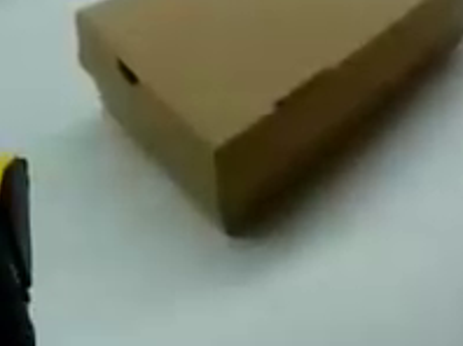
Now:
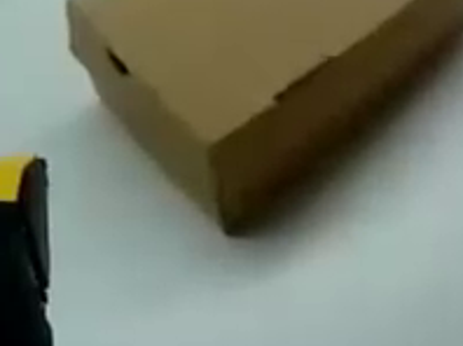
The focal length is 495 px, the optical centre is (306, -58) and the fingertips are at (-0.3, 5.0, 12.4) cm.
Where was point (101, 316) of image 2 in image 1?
[102, 316]
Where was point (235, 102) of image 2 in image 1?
[238, 110]
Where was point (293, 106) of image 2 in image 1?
[293, 114]
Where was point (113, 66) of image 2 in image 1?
[122, 76]
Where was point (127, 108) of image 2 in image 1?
[132, 116]
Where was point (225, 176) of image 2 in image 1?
[228, 180]
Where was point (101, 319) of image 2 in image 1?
[102, 318]
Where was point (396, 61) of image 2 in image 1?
[389, 73]
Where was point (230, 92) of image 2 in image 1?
[233, 100]
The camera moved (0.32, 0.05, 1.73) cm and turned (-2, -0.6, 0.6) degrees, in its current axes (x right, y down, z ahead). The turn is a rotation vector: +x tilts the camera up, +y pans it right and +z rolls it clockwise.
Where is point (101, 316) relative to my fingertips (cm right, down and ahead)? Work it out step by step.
In image 1: (102, 316)
Lens distortion: too large to triangulate
Depth by eye ~ 18.6 cm
Right of the camera ~ -10.7 cm
Down from the camera ~ 19.5 cm
From the fingertips = (right, down, depth) - fingertips = (-10.7, 19.5, 18.6) - (-0.3, 5.0, 12.4) = (-10.4, 14.5, 6.2) cm
Between the fingers? no
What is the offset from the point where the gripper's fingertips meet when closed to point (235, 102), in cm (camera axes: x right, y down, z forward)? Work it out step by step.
In image 1: (238, 110)
Lens distortion: too large to triangulate
Depth by eye ~ 21.8 cm
Right of the camera ~ -3.3 cm
Down from the camera ~ 7.4 cm
From the fingertips = (right, down, depth) - fingertips = (-3.3, 7.4, 21.8) - (-0.3, 5.0, 12.4) = (-3.0, 2.4, 9.4) cm
Between the fingers? no
